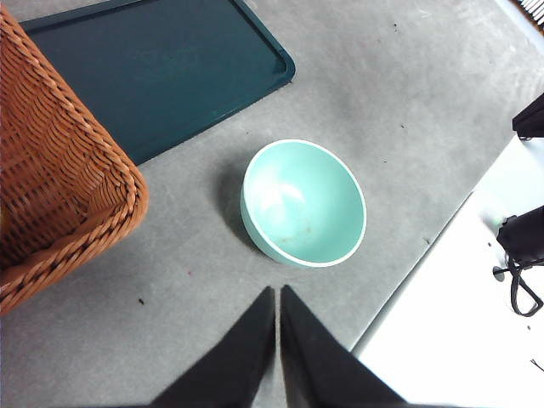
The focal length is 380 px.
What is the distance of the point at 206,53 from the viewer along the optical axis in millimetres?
419

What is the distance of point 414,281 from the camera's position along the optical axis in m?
0.421

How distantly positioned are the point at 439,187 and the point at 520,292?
16.1 cm

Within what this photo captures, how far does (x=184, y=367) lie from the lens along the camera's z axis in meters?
0.294

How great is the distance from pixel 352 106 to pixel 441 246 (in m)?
0.204

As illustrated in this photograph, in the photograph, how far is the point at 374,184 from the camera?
1.489 feet

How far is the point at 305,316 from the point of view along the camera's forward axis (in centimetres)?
9.9

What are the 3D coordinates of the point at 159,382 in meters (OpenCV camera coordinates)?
(-0.087, 0.130, 0.284)

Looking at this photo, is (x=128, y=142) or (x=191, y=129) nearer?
(x=128, y=142)

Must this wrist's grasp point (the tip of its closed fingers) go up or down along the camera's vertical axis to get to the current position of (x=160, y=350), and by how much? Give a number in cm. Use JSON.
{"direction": "down", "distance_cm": 8.0}

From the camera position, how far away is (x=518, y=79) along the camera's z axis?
2.342ft

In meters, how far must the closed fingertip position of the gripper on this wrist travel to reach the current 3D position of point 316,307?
0.250

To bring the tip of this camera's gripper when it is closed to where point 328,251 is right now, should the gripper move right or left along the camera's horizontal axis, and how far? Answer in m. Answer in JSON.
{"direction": "right", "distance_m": 0.045}

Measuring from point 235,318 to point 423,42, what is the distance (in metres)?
0.536

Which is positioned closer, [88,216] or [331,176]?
[88,216]

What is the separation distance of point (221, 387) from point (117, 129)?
0.318 meters

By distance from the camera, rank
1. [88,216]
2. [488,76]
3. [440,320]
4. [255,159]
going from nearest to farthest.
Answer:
[88,216]
[255,159]
[440,320]
[488,76]

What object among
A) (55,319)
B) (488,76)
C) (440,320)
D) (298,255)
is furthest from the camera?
(488,76)

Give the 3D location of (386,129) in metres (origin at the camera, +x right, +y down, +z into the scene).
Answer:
(0.140, -0.097, 0.501)

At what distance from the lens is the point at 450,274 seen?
1.463ft

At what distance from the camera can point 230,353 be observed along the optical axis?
0.083 meters

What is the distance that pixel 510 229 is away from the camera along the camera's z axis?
1.621 feet

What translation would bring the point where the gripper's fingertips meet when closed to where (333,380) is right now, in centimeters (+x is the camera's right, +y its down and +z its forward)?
(0.9, 0.3, -5.1)

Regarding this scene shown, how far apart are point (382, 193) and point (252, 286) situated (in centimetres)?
20.2

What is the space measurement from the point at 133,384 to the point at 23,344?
0.077 meters

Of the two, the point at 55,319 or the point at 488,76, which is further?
the point at 488,76

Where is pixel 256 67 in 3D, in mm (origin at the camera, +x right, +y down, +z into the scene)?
(-25, -157, 443)
